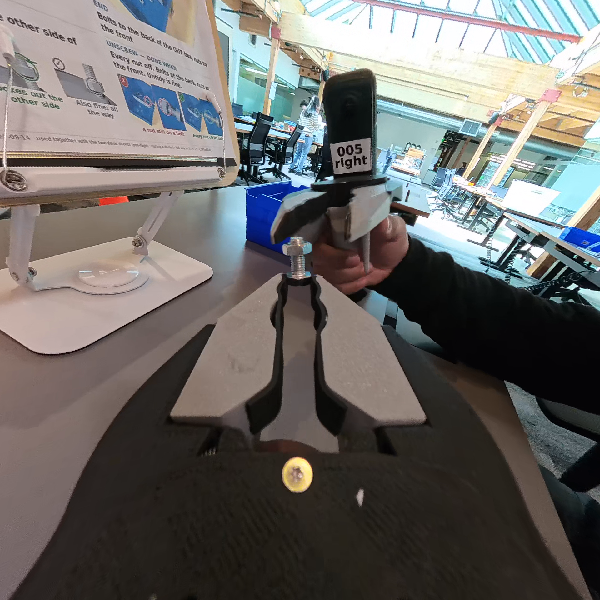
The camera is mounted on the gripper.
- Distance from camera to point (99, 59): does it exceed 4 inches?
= yes
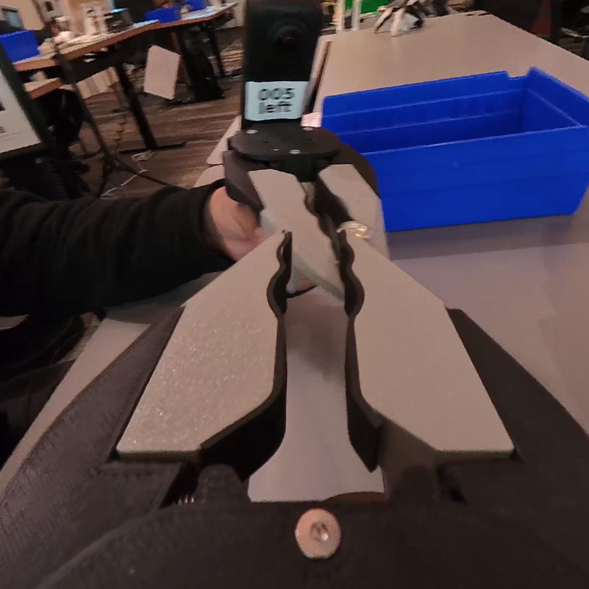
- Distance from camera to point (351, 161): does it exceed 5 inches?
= yes
